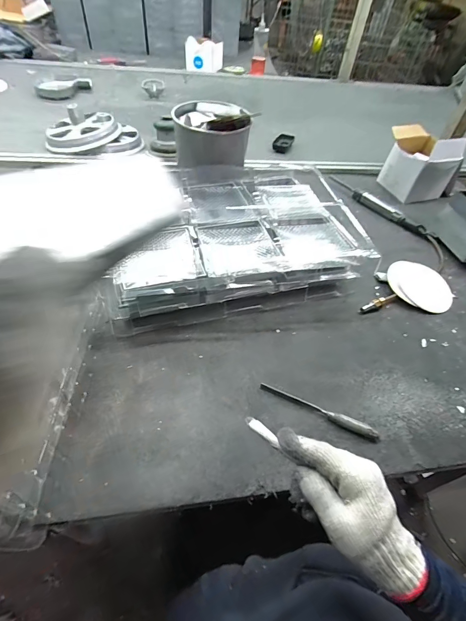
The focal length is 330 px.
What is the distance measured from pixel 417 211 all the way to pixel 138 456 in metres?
1.074

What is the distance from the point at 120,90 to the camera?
4.537 ft

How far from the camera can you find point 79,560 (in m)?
0.944

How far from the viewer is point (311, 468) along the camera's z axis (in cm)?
34.8

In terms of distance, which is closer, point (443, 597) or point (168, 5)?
point (443, 597)

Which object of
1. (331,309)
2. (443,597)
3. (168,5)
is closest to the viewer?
(443,597)

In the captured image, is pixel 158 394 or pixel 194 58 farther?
pixel 194 58

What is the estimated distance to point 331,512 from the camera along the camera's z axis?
32.6 cm

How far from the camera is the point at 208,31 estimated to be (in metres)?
1.768

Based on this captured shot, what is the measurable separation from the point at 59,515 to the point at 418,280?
73.3cm

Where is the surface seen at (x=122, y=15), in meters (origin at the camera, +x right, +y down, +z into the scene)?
(-0.559, -1.498, 1.690)

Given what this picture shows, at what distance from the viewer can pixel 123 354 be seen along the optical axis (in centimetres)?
53.6

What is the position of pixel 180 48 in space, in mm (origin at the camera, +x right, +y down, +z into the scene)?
(-256, -1276, 1623)

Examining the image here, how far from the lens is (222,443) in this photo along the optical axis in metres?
0.456

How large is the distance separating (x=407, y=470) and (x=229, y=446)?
0.250 m

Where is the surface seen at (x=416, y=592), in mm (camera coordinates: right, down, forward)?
(168, 259, 305)

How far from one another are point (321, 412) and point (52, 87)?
152.5cm

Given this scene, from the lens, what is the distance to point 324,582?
1.340 feet

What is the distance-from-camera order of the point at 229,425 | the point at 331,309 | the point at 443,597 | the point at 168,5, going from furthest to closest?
the point at 168,5, the point at 331,309, the point at 229,425, the point at 443,597

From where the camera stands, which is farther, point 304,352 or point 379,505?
point 304,352

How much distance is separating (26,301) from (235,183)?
2.495ft

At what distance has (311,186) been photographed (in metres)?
0.803

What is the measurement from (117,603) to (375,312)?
1.015m
